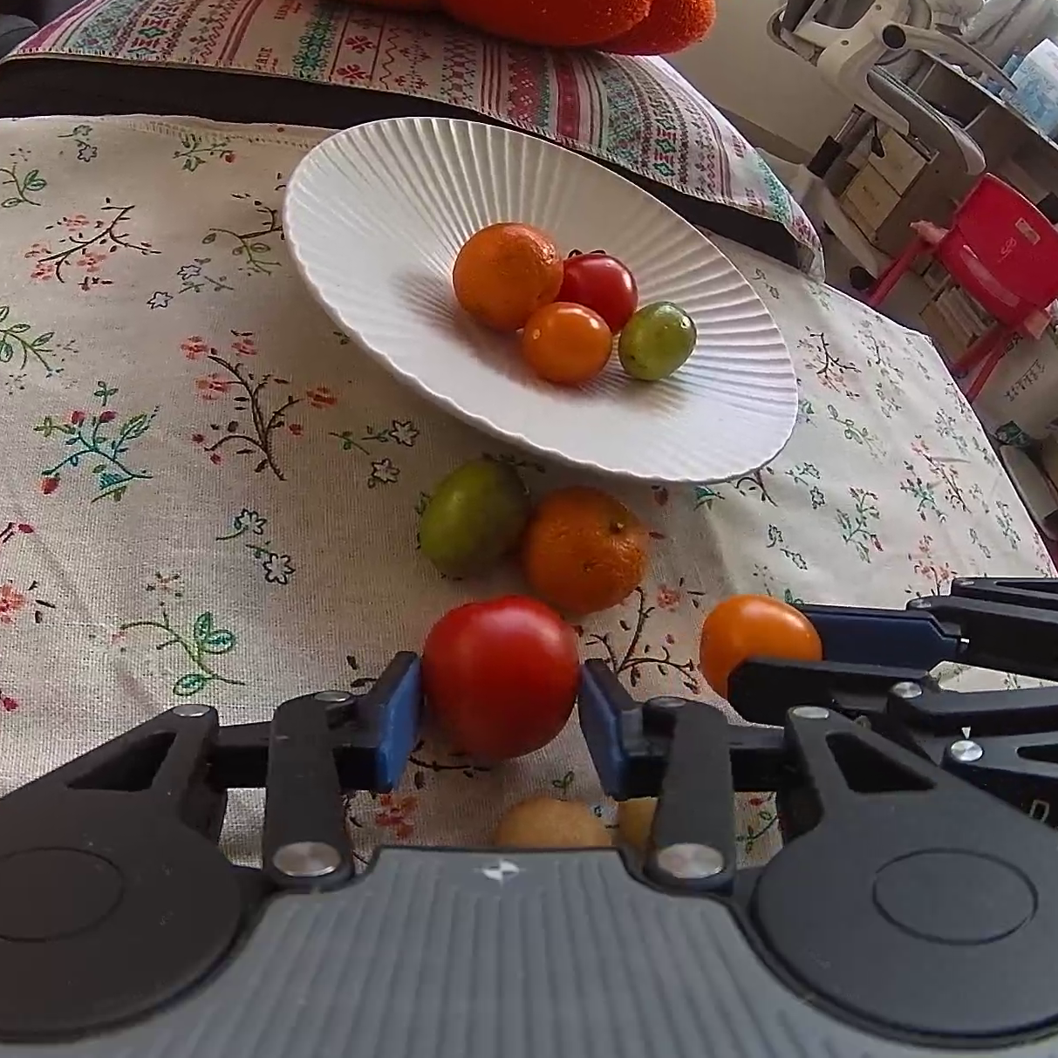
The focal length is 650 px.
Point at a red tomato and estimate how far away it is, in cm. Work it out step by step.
Position in the image: (501, 665)
Edge pixels: (488, 601), (516, 756)
Apparent span = √((516 - 488)² + (756 - 601)²) = 158 px
Physical span ≈ 3.7 cm
Distance from the camera = focal length · physical span / apparent span = 650 · 3.7 / 158 = 15.2 cm
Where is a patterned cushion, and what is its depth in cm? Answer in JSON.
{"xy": [201, 9], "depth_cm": 25.2}
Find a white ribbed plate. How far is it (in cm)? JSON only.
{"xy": [385, 201], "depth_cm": 23.3}
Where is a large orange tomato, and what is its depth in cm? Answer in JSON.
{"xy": [744, 626], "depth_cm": 16.6}
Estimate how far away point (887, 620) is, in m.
0.164
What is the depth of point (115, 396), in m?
0.176
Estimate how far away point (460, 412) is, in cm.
16.5
